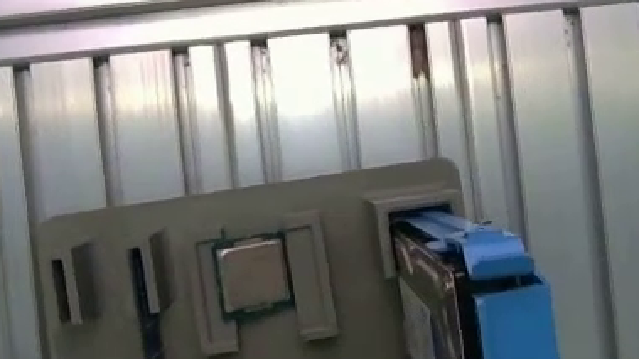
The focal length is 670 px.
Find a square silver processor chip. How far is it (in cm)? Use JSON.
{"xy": [252, 275], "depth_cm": 31.6}
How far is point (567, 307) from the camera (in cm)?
33.7
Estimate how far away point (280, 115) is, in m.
0.34
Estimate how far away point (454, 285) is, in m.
0.18
